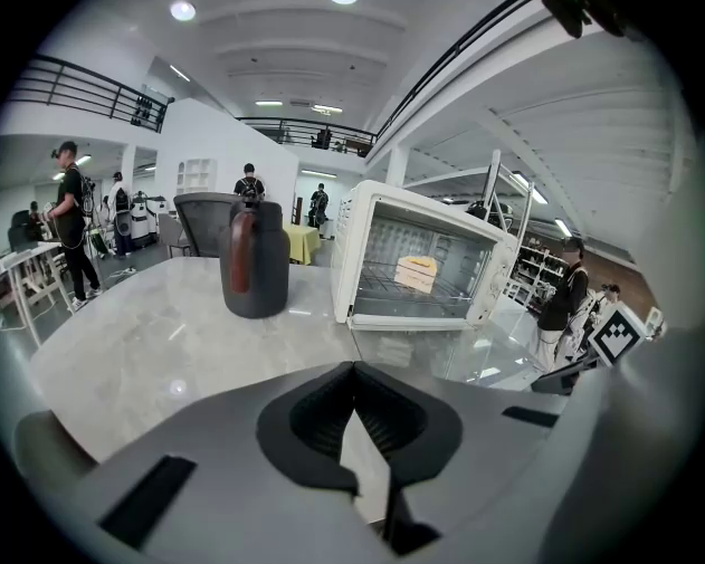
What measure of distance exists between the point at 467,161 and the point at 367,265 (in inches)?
147.70

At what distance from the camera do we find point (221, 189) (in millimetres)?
2831

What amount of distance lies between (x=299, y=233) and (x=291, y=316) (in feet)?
4.021

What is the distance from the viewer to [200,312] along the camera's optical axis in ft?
0.901

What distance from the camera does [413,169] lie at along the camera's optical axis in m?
3.679

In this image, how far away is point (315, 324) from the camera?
33.0 centimetres

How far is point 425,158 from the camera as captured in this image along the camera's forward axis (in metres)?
2.929

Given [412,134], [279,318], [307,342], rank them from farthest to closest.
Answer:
[412,134]
[279,318]
[307,342]

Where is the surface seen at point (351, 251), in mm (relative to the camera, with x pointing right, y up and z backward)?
(-2, 48, -263)

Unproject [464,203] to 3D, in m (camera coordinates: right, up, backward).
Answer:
(1.097, 0.768, -1.395)

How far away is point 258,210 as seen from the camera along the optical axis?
0.237m

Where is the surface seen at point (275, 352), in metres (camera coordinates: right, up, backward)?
(-0.121, -0.111, -0.242)

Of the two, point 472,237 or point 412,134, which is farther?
point 412,134

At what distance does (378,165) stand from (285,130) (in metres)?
2.986

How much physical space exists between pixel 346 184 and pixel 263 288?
5.387 m

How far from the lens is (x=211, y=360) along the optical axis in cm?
19.2

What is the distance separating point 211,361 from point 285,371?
113 mm

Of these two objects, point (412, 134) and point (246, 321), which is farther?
point (412, 134)

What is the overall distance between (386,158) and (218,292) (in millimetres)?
3917

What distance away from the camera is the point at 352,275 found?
278 mm

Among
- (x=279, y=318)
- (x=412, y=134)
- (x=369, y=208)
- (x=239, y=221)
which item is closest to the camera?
(x=239, y=221)

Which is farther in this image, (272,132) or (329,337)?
(272,132)

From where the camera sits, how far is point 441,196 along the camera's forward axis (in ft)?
7.297
